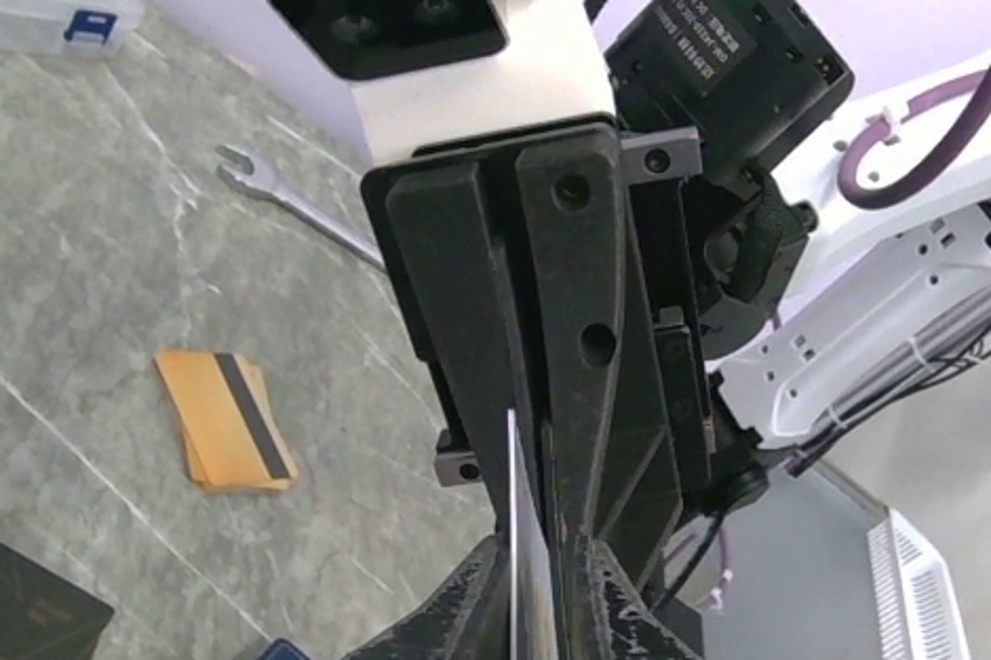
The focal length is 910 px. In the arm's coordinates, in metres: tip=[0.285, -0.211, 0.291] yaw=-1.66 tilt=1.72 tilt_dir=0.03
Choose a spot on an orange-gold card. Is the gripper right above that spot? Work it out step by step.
Orange-gold card: at (226, 420)
Going straight down, the gripper lands: below the image
Error right in the image ~ -0.024 m
Error up in the image ~ 0.280 m
Image right, in the arm's axes = (cos(yaw), sin(yaw)) = (cos(-1.66), sin(-1.66)) = (-0.089, -0.996)
Image up, in the arm's axes = (-sin(yaw), cos(yaw)) = (0.996, -0.089)
Move = error right * image right + error up * image up = -0.024 * (-0.089, -0.996) + 0.280 * (0.996, -0.089) = (0.281, -0.001) m
Target = tip + move = (0.285, -0.211) + (0.281, -0.001) = (0.566, -0.212) m
Length of the move = sqrt(0.281**2 + (-0.001)**2) = 0.281 m
Lined up (within 0.02 m)? 0.281 >= 0.02, so no
